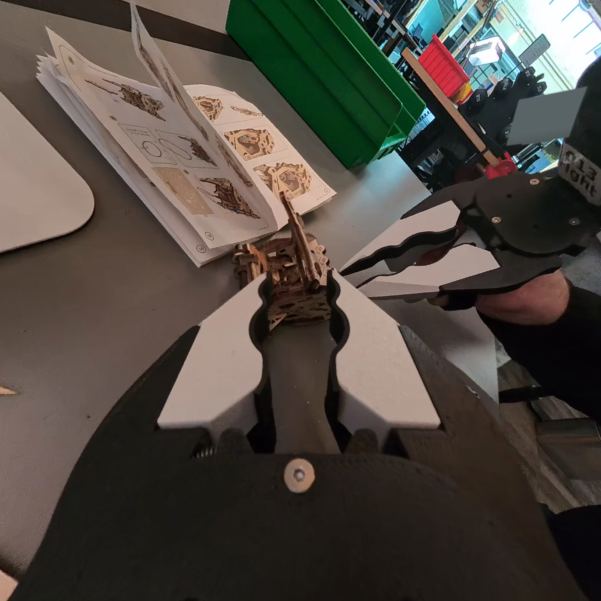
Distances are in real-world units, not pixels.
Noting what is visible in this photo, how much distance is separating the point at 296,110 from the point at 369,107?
113 mm

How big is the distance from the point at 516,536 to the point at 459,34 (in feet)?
22.58

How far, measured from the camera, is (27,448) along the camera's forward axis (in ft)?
0.31

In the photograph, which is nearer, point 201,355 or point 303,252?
point 201,355

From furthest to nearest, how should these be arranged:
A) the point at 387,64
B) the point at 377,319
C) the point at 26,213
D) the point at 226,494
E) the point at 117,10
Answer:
the point at 387,64 → the point at 117,10 → the point at 26,213 → the point at 377,319 → the point at 226,494

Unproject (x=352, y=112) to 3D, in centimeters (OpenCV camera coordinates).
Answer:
(6.9, -25.0, 33.6)

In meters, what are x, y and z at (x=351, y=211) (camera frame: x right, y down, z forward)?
(0.068, -0.118, 0.332)

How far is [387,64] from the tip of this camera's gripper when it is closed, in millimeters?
515

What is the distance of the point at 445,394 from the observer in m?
0.07

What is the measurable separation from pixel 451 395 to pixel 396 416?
0.059 ft

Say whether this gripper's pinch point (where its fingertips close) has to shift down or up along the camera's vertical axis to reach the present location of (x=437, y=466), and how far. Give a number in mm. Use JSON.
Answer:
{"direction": "down", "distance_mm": 51}

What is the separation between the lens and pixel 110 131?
15.7cm

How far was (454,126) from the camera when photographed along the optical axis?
134.1 cm

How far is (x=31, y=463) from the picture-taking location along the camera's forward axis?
0.09 meters

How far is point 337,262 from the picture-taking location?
0.26 m

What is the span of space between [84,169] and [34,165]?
0.02 m

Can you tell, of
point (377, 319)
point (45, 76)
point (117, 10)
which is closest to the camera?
point (377, 319)

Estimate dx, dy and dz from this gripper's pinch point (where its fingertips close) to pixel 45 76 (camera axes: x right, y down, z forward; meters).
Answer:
(-0.165, -0.129, 0.012)

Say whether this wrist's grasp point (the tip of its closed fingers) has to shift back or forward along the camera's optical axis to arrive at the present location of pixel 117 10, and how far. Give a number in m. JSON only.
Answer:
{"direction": "forward", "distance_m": 0.094}

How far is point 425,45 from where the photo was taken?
4.23m

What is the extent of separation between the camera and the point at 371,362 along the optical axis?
0.08 m

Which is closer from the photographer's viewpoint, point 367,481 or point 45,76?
point 367,481

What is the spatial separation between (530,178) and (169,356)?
0.26 meters

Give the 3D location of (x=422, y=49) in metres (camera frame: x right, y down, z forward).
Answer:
(1.995, -4.111, 4.137)

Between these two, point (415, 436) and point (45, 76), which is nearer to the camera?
point (415, 436)

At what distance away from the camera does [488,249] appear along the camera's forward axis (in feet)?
0.58

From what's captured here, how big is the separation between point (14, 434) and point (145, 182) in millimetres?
150
